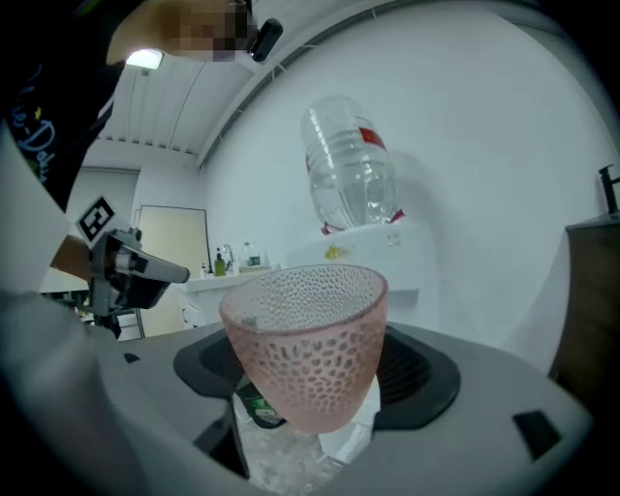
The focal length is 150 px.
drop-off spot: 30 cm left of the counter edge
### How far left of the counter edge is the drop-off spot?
30 cm

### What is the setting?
It is an indoor room with white walls and a counter along the back.

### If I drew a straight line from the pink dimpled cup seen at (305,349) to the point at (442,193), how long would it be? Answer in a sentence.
They're about 62.1 centimetres apart.

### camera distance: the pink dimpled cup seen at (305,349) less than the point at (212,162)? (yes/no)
yes

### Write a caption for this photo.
A wide-angle view from a gripper holding a textured piece of drinkware, with a person's arm and other household items in the room behind.

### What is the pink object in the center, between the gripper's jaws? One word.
Cup

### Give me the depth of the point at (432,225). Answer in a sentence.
The camera is 42.0 centimetres from the point at (432,225).

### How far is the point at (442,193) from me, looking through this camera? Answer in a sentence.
The camera is 39.3 centimetres from the point at (442,193).

